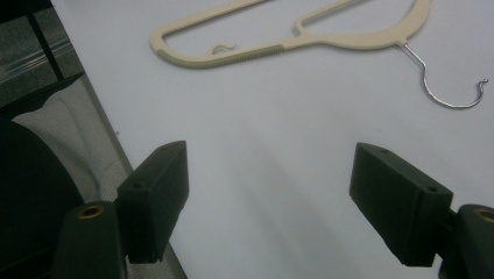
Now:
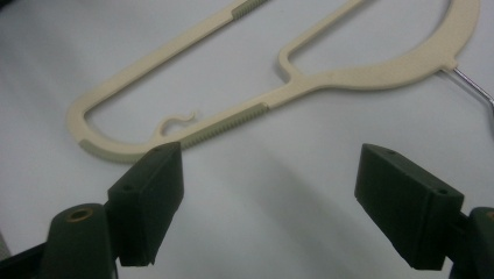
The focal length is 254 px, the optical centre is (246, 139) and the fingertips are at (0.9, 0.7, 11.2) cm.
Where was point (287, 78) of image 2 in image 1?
[298, 34]
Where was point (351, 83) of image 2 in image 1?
[338, 42]
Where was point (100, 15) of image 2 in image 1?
out of view
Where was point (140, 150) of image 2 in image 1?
[197, 60]
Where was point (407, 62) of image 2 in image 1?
[376, 36]
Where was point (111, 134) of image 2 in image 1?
[179, 49]
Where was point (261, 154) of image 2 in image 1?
[273, 82]
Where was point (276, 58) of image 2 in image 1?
[294, 23]
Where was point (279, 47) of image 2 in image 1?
[297, 16]
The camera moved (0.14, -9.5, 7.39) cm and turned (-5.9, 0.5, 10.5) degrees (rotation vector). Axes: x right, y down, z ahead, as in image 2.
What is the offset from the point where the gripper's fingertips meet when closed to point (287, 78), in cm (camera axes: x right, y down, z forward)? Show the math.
Match in image 1: (298, 34)
Lens distortion: small
Without the rotation = (298, 34) rotated by (5.9, -0.5, -10.5) degrees = (275, -6)
Parallax in y = -6 - 78 = -84 px
Pixels from centre = -6 - 139 = -145 px
Depth = (focal length * move down - pixels from centre * move ahead) / parallax = (254 * (-9.5) - (-145) * 7.39) / (-84) = (-2413 - (-1071.55)) / (-84) = -1341.45 / (-84) = 16.0 cm
Right of the camera = (x - centre x) * depth / focal length = (287 - 246) * 16.0 / 254 = 2.6 cm
Down from the camera = (y - centre y) * depth / focal length = (78 - 139) * 16.0 / 254 = -3.8 cm
From the fingertips = (right, down, depth) - fingertips = (2.6, -3.8, 16.0) - (0.9, 0.7, 11.2) = (1.7, -4.5, 4.8) cm
Between the fingers? no
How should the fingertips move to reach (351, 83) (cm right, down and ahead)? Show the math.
Match in image 1: (338, 42)
Lens distortion: small
Without the rotation = (338, 42) rotated by (5.9, -0.5, -10.5) degrees = (317, -5)
Parallax in y = -5 - 83 = -88 px
Pixels from centre = -5 - 139 = -144 px
Depth = (focal length * move down - pixels from centre * move ahead) / parallax = (254 * (-9.5) - (-144) * 7.39) / (-88) = (-2413 - (-1064.16)) / (-88) = -1348.84 / (-88) = 15.3 cm
Right of the camera = (x - centre x) * depth / focal length = (351 - 246) * 15.3 / 254 = 6.3 cm
Down from the camera = (y - centre y) * depth / focal length = (83 - 139) * 15.3 / 254 = -3.4 cm
From the fingertips = (right, down, depth) - fingertips = (6.3, -3.4, 15.3) - (0.9, 0.7, 11.2) = (5.4, -4.1, 4.1) cm
Between the fingers? no
